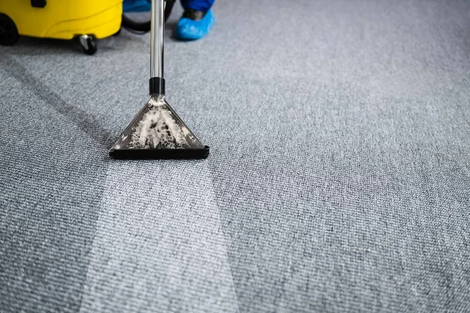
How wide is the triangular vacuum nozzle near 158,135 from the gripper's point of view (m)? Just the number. 0.219
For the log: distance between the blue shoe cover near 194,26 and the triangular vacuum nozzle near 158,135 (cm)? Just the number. 89.6
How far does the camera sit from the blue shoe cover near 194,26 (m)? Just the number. 2.460
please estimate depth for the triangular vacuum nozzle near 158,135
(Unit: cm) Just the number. 167.1
